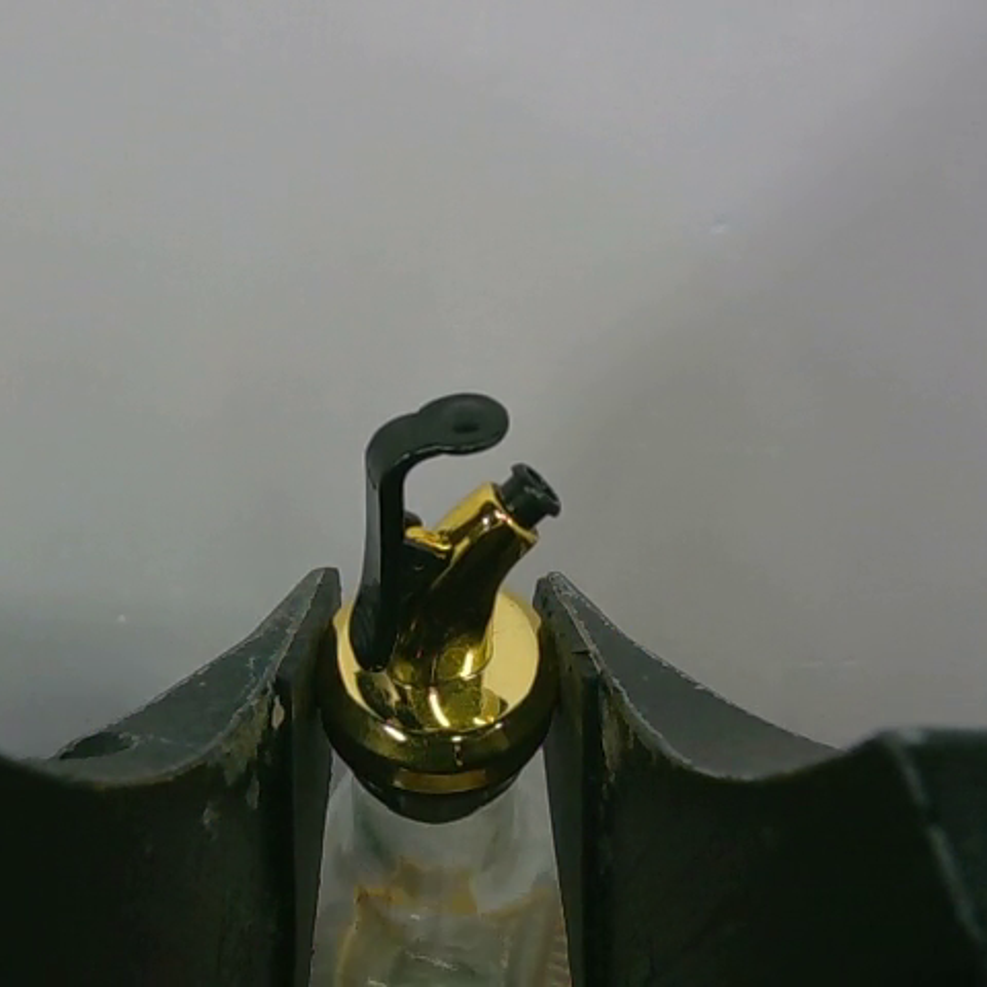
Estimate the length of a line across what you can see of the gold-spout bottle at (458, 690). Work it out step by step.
Real size ≈ 2.6 cm
Opposite edges: (319, 690), (554, 690)
Apparent size = 554 − 319 = 235 px
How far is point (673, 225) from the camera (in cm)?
25.9
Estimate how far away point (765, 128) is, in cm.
24.1
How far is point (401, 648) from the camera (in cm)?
11.2
